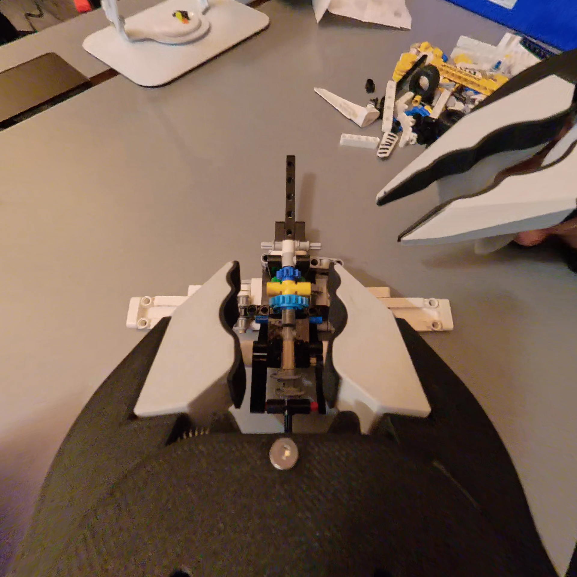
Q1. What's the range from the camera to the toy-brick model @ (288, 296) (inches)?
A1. 4.9 inches.

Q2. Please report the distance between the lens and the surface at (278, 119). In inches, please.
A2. 10.8 inches.

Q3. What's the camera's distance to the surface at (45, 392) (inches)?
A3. 6.5 inches.

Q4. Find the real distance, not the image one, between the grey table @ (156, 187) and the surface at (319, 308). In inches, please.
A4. 8.0 inches.

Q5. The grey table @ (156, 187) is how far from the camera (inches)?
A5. 9.3 inches.

